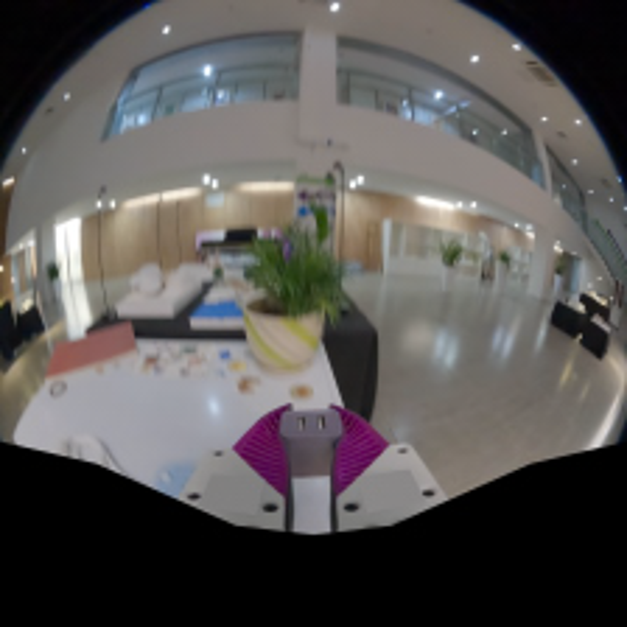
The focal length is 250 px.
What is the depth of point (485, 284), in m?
5.768
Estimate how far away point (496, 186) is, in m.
3.404
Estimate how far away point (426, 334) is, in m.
2.610
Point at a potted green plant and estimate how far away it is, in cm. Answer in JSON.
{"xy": [298, 278], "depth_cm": 44.9}
